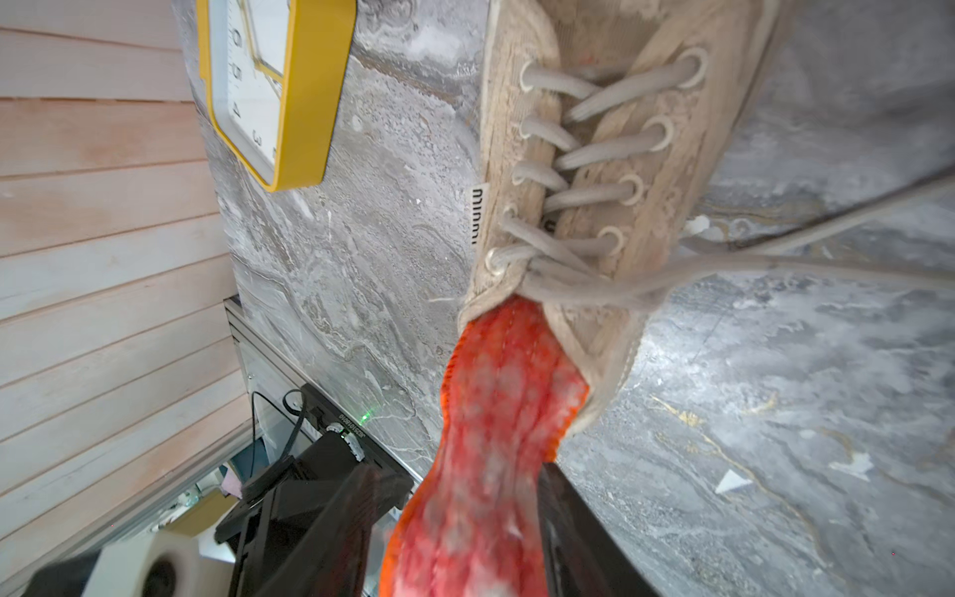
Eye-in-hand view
<question>Does the shoe at (x=595, y=154) lie left or right of the jaws?</question>
<answer>Going by the photo, right.</answer>
<question>For the gripper to line up with the shoe at (x=595, y=154), what vertical move in the end effector's frame is needed? Report lengths in mm.</question>
<answer>Go 78mm up.</answer>
